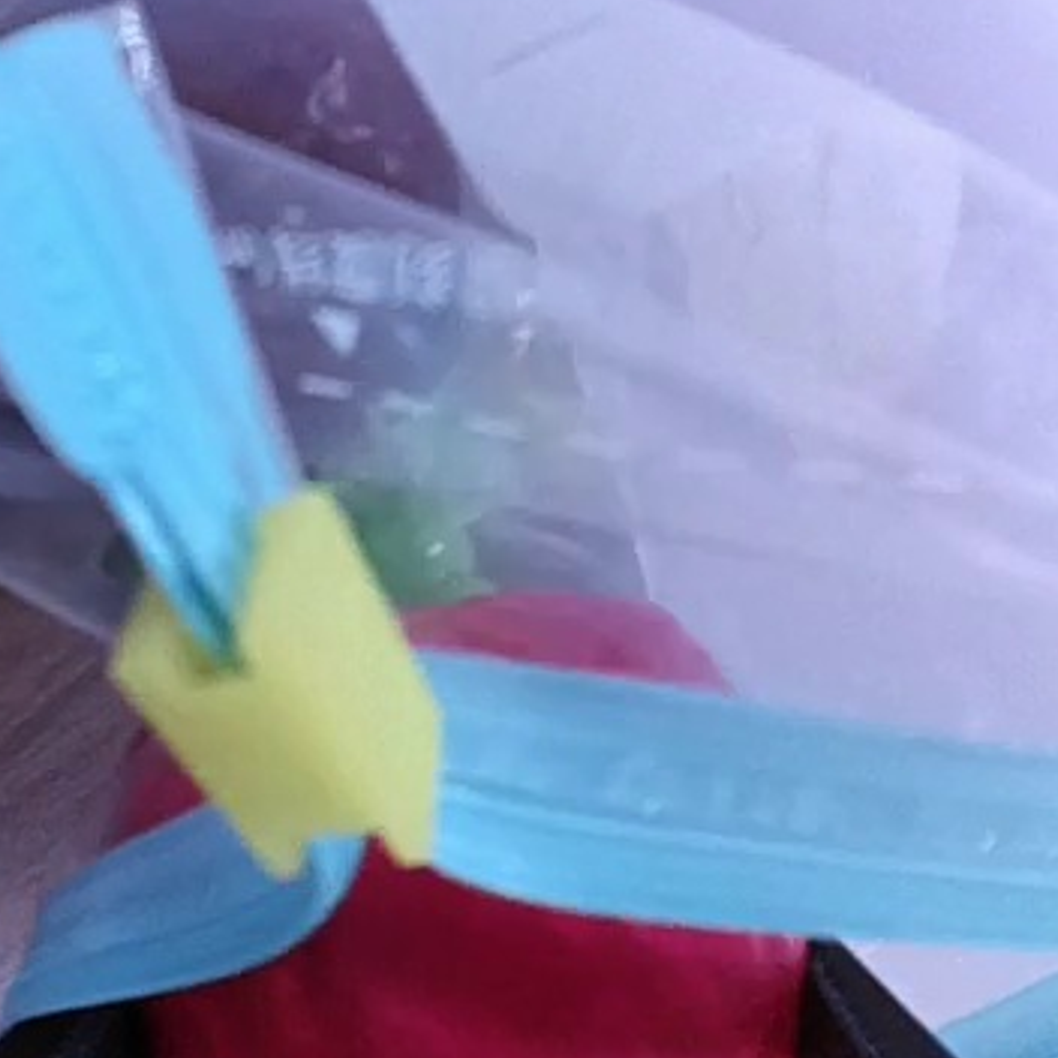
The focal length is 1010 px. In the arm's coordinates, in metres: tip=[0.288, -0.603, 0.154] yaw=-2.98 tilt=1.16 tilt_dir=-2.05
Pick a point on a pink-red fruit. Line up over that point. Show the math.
Pink-red fruit: at (479, 1005)
Going straight down, the gripper lands at: (469, 986)
Gap right in the picture ~ -0.026 m
Gap up in the picture ~ 0.002 m
Picture right, in the arm's axes = (cos(yaw), sin(yaw)) = (cos(-2.98), sin(-2.98)) = (-0.987, -0.161)
Picture up, in the arm's axes = (-sin(yaw), cos(yaw)) = (0.161, -0.987)
Move = gap right * picture right + gap up * picture up = -0.026 * (-0.987, -0.161) + 0.002 * (0.161, -0.987) = (0.026, 0.002) m
New position = tip + move = (0.288, -0.603) + (0.026, 0.002) = (0.314, -0.601) m
Length of the move = sqrt(0.026**2 + 0.002**2) = 0.026 m
Lined up before the move (within 0.02 m)? 0.026 >= 0.02, so no
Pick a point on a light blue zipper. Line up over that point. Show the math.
Light blue zipper: at (825, 810)
Going straight down, the gripper lands at: (469, 986)
Gap right in the picture ~ -0.015 m (as if seen from straight overhead; perspective puts the point's pixel right of the landing spot)
Gap up in the picture ~ 0.016 m
Picture right, in the arm's axes = (cos(yaw), sin(yaw)) = (cos(-2.98), sin(-2.98)) = (-0.987, -0.161)
Picture up, in the arm's axes = (-sin(yaw), cos(yaw)) = (0.161, -0.987)
Move = gap right * picture right + gap up * picture up = -0.015 * (-0.987, -0.161) + 0.016 * (0.161, -0.987) = (0.017, -0.013) m
New position = tip + move = (0.288, -0.603) + (0.017, -0.013) = (0.305, -0.616) m
Length of the move = sqrt(0.017**2 + (-0.013)**2) = 0.021 m
Lined up before the move (within 0.02 m)? 0.021 >= 0.02, so no
